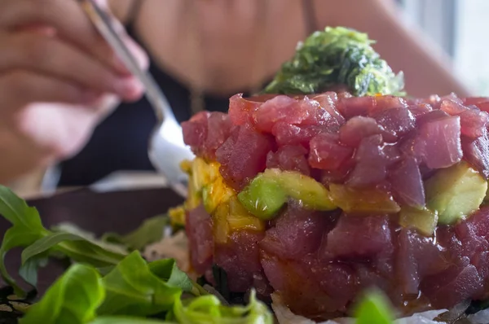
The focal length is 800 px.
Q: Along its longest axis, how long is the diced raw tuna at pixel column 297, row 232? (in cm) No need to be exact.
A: About 2 centimetres, I think.
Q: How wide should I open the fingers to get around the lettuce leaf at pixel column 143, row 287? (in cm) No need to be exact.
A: About 2 centimetres across.
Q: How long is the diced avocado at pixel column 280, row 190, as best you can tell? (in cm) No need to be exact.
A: It's 2 centimetres long.
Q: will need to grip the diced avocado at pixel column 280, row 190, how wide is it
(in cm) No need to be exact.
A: 1 centimetre, roughly.
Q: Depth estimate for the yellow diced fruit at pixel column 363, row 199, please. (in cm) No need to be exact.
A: Somewhere near 19 centimetres.
